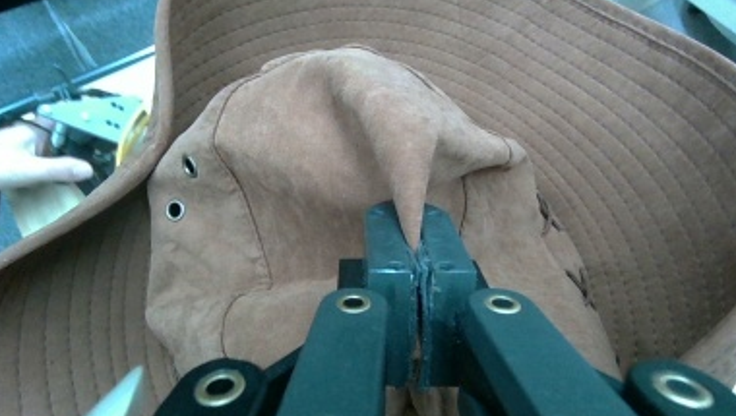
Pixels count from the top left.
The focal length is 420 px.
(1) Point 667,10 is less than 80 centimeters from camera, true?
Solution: no
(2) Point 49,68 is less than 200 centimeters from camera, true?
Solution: yes
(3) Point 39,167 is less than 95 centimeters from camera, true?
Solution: yes
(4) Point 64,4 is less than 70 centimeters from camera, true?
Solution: no
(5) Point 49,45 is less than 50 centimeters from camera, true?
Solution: no
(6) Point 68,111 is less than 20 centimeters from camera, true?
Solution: no
